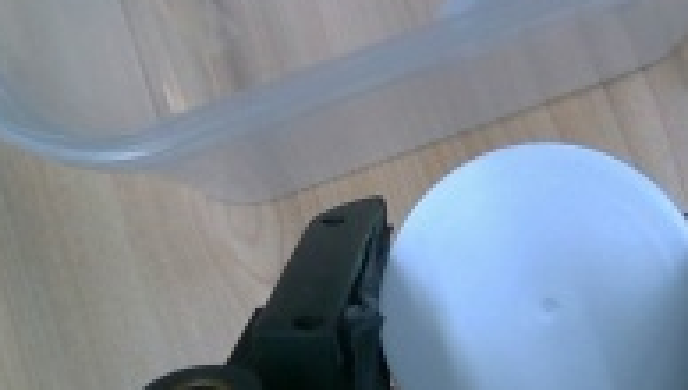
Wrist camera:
### need distance the point at <47, 90> to the white ball at <540, 310>
around 20.8 centimeters

### Using depth, how far is the point at <182, 182> from the point at <26, 23>?
around 7.2 centimeters

### Distance from camera: which is greater, the white ball at <540, 310> or the point at <26, 23>?
the point at <26, 23>

### Pick the nearer of the point at <342, 338> and the point at <47, 90>.
the point at <342, 338>

### Tell me if the point at <182, 182> is farther away than the point at <498, 327>. Yes or no?
yes

### Which of the two, the point at <469, 115> or the point at <395, 285>, is further from the camera?
the point at <469, 115>

